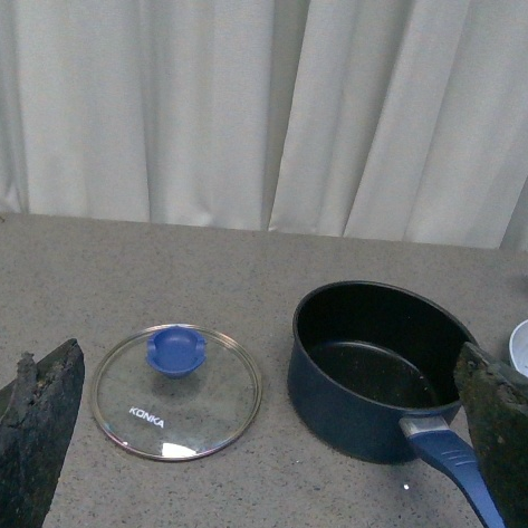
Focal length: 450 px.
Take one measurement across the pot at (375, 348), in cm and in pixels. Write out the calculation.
True span ≈ 15.3 cm
Edge pixels: (377, 462), (457, 320)
Apparent span = √((457 - 377)² + (462 - 320)²) = 163 px
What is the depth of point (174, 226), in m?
0.732
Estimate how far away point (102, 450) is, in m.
0.385
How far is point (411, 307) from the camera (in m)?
0.457
